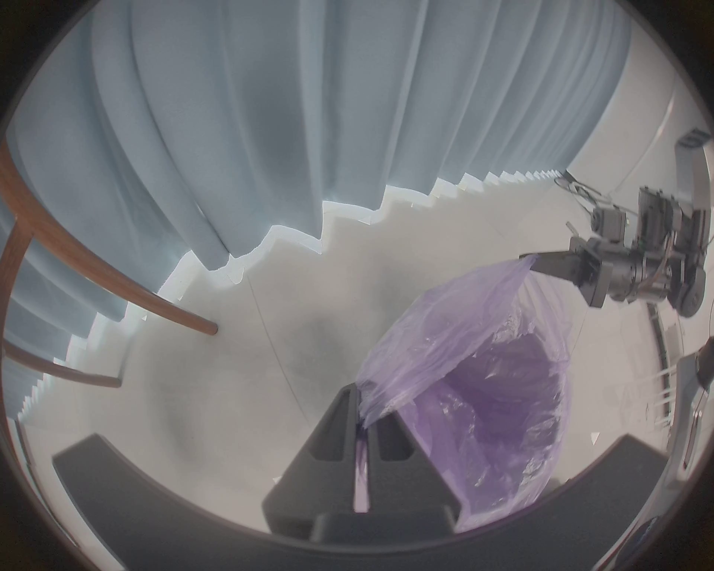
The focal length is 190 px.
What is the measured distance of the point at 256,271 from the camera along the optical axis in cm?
42.8

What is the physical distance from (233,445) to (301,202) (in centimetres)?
50.5

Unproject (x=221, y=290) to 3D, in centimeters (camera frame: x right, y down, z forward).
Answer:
(-31.7, 1.2, 39.6)

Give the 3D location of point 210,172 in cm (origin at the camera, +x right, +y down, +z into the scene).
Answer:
(-23.1, -17.9, 23.1)

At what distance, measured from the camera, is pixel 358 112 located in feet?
0.995

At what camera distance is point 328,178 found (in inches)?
17.99

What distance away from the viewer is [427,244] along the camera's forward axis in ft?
1.710

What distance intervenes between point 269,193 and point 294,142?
155 mm

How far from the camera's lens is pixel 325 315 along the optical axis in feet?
1.318

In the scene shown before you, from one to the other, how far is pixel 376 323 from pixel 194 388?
1.363 ft

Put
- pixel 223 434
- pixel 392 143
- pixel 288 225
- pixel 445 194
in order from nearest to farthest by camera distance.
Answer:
pixel 223 434 < pixel 392 143 < pixel 288 225 < pixel 445 194

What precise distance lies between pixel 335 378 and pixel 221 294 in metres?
0.320

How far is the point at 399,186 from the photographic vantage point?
57.5 centimetres

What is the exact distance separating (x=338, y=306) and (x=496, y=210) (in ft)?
2.470

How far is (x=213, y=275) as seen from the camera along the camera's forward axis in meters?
0.409

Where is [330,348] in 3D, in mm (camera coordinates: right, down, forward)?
(-53, 126, 371)

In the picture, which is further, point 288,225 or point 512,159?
point 512,159

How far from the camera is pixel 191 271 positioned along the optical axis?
1.330ft

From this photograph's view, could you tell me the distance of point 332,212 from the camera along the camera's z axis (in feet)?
1.772

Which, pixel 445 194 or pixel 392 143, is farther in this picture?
pixel 445 194

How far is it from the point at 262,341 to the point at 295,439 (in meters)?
0.201

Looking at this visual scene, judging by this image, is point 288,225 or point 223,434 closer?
point 223,434

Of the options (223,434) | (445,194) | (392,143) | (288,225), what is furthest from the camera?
(445,194)
